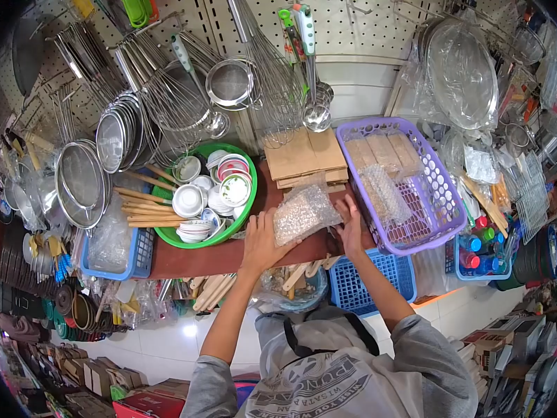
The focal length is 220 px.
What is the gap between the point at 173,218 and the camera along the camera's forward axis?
1.875ft

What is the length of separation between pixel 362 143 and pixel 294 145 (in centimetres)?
24.0

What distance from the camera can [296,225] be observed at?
47.6 cm

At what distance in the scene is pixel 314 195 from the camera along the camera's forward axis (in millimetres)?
475

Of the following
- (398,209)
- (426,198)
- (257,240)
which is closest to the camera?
(257,240)

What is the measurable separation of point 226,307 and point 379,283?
0.344 metres

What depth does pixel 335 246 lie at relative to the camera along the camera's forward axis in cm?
61.2

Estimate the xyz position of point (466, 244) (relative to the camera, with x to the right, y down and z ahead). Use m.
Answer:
(0.680, 0.128, 0.544)

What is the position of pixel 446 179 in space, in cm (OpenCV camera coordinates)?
(52.6, -9.3, 51.6)

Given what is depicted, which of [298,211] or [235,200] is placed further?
[235,200]

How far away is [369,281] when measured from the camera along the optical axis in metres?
0.448

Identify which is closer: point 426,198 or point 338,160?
point 338,160

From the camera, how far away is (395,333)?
1.163 feet

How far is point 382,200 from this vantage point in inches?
21.26

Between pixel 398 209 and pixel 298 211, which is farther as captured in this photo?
pixel 398 209

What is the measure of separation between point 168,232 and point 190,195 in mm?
132

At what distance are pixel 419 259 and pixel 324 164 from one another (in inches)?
33.89

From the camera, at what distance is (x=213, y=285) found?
938 millimetres

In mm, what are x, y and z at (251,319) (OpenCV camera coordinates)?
(-188, 745, 1309)

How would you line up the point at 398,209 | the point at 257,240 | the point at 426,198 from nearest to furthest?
the point at 257,240
the point at 398,209
the point at 426,198

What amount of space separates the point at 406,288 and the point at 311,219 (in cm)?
80.5

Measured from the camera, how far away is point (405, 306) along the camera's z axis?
1.236 ft

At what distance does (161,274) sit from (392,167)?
0.832 m
